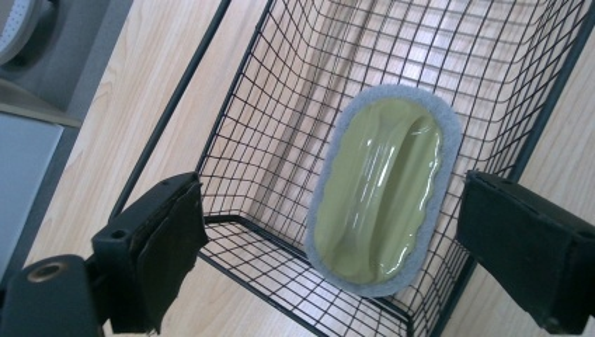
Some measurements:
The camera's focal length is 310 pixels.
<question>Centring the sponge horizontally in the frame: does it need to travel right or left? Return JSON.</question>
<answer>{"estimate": "left"}</answer>
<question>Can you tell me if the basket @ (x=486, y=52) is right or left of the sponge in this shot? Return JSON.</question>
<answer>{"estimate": "right"}</answer>
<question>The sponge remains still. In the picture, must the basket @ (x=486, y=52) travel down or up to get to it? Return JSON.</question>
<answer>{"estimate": "down"}</answer>
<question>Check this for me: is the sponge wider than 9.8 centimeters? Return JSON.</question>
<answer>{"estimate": false}</answer>
